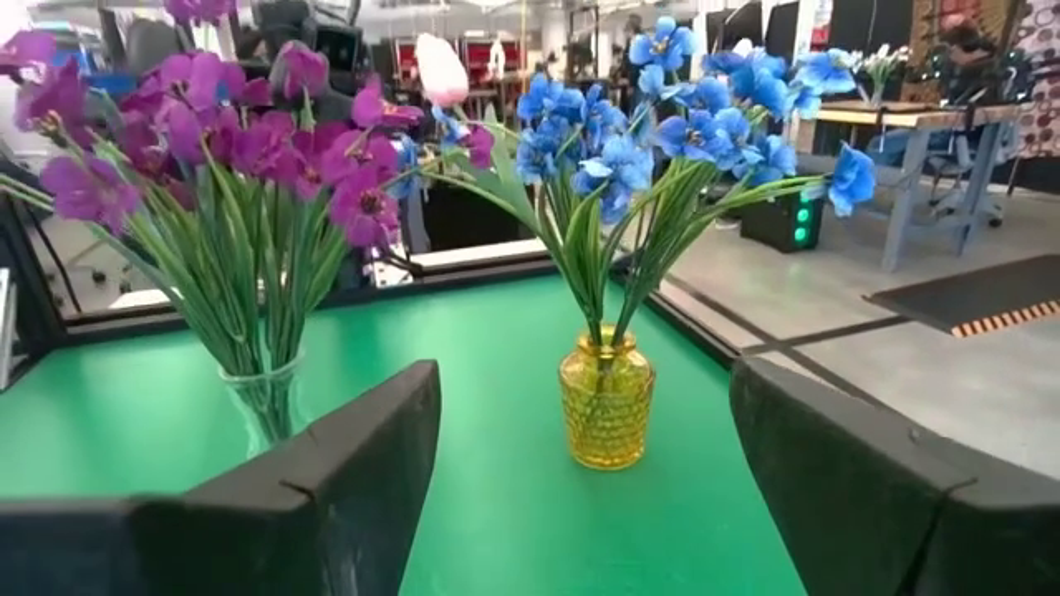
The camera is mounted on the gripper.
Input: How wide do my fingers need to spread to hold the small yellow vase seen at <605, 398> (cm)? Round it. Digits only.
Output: 7
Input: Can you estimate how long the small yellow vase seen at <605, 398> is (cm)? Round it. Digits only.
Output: 11
